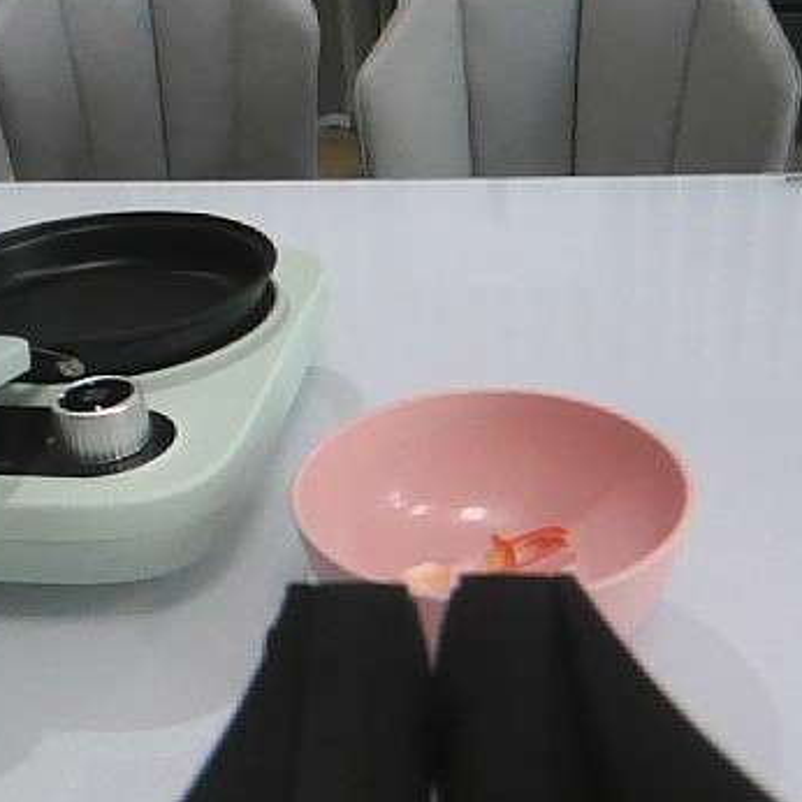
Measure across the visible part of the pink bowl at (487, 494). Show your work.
Physical size ≈ 12.5 cm
Edge pixels: (298, 520), (689, 502)
Size in the image = √((689 − 298)² + (520 − 502)²) = 391 px
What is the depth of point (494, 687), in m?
0.10
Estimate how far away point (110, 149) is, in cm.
176.7
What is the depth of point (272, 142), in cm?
173.7
